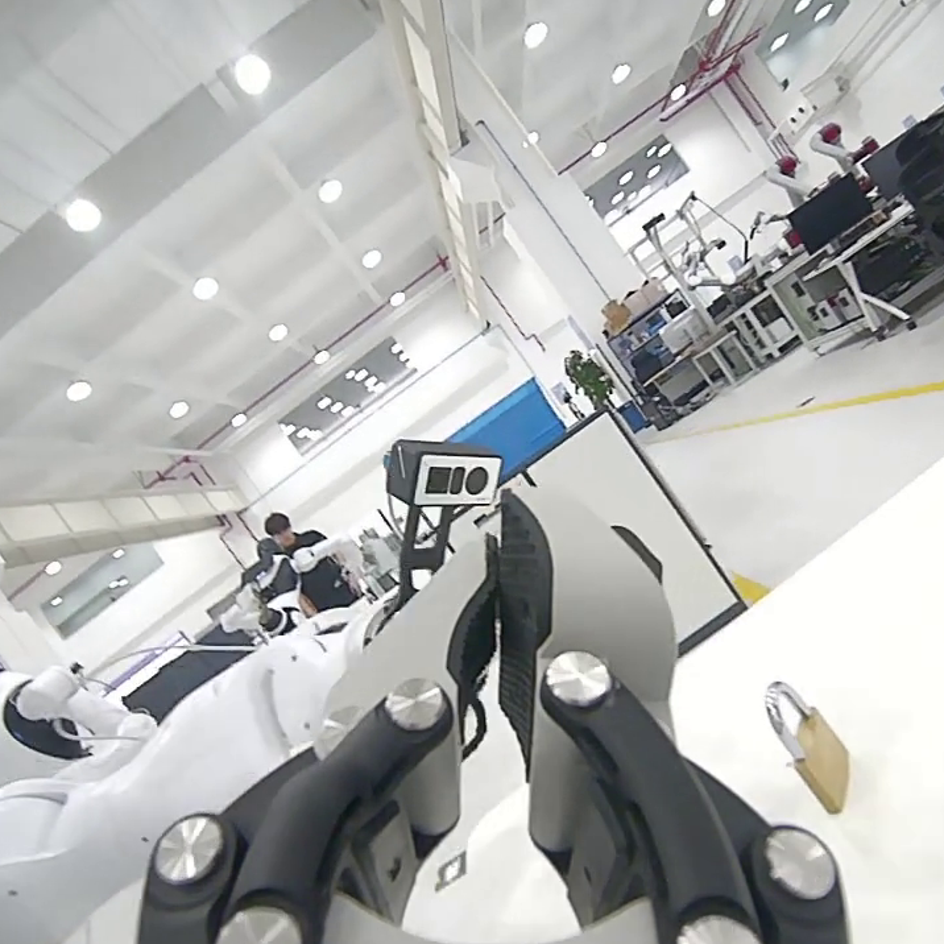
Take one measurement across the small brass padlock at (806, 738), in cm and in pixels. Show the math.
Real span ≈ 6.4 cm
Opposite edges: (768, 687), (847, 794)
Apparent span = sqrt((847 - 768)^2 + (794 - 687)^2) = 133 px
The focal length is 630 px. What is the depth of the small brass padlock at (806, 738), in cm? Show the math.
Distance = focal length * real span / apparent span = 630 * 6.4 / 133 = 30.3 cm
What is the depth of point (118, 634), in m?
5.803
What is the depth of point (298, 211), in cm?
444.9
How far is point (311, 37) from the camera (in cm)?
327.8
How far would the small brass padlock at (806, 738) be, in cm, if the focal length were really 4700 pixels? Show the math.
Distance = focal length * real span / apparent span = 4700 * 6.4 / 133 = 226.2 cm
